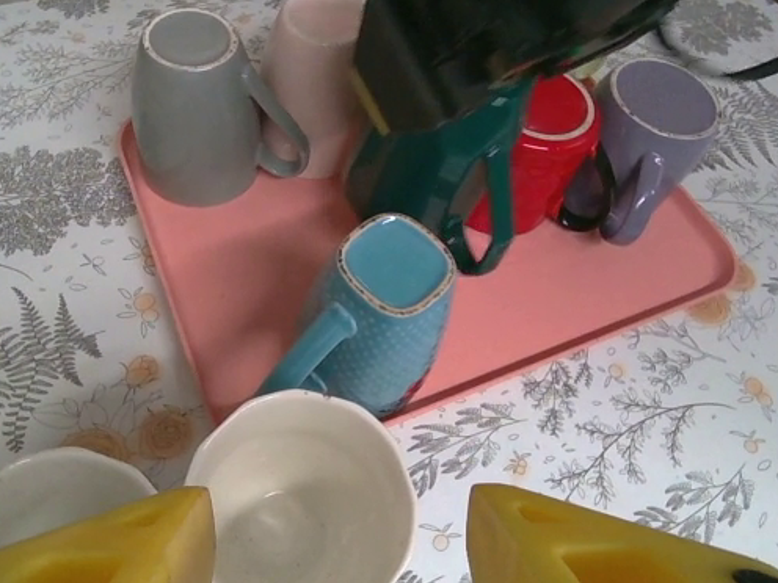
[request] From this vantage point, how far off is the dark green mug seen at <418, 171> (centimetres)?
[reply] Its depth is about 31.5 cm.
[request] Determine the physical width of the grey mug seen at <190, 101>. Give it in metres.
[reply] Just about 0.084 m.
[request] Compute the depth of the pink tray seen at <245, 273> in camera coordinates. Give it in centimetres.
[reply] The depth is 38.2 cm.
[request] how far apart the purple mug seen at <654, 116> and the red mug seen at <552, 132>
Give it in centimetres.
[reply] About 7.4 cm, straight-line.
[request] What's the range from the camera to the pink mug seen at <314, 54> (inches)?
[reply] Roughly 13.8 in.
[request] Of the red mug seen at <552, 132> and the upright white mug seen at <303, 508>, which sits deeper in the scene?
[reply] The red mug is deeper.
